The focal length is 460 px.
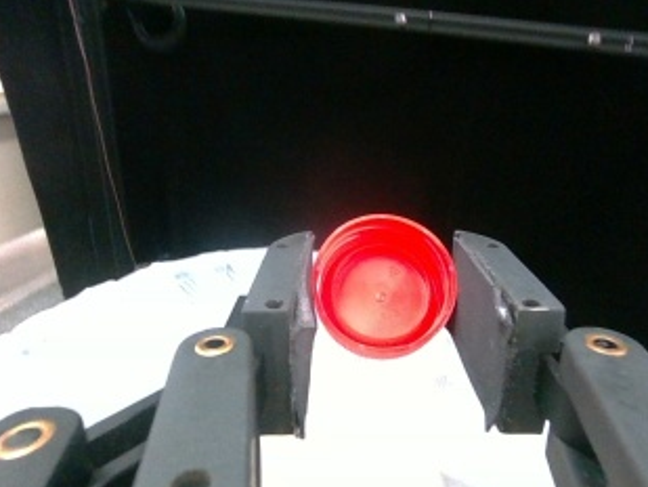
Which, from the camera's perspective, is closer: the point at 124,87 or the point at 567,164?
the point at 567,164

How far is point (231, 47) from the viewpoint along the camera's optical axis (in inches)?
51.55

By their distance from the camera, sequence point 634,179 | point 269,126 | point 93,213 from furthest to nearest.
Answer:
point 93,213 → point 269,126 → point 634,179

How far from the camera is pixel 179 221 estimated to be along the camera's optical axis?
164.5 cm

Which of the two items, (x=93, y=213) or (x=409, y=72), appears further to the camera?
(x=93, y=213)

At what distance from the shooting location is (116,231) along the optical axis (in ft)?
5.20

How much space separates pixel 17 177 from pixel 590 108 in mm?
1788

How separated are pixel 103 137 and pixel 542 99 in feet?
4.08

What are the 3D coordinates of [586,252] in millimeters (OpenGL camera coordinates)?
(685, -25, -1159)

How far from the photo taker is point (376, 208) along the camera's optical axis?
1.34 metres

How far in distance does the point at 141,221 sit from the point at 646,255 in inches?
60.73

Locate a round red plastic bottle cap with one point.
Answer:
[382,286]

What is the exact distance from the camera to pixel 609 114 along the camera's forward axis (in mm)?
1022

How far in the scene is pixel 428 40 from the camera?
110.3 centimetres

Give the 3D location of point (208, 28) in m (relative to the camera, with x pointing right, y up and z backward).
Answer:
(-0.330, 0.618, -1.313)

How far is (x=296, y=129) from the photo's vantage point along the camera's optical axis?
4.385ft

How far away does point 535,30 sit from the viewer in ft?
3.31

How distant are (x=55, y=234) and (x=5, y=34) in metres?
0.57
